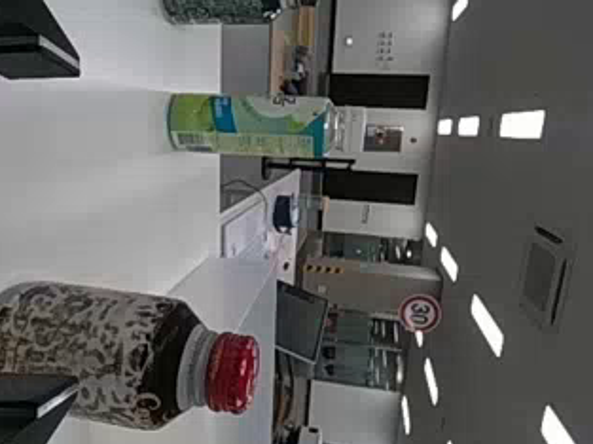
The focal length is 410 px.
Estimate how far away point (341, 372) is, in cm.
1113.1
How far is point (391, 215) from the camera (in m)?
10.519
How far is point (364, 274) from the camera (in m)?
8.262
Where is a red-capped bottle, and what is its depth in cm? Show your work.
Location: (154, 365)
Endpoints: (110, 422), (130, 293)
Size in pixels = √((130 − 110)² + (422 − 293)²) = 131 px
True size ≈ 5.9 cm
Distance from the camera = focal length × true size ÷ size in pixels = 410 × 5.9 ÷ 131 = 18.5 cm
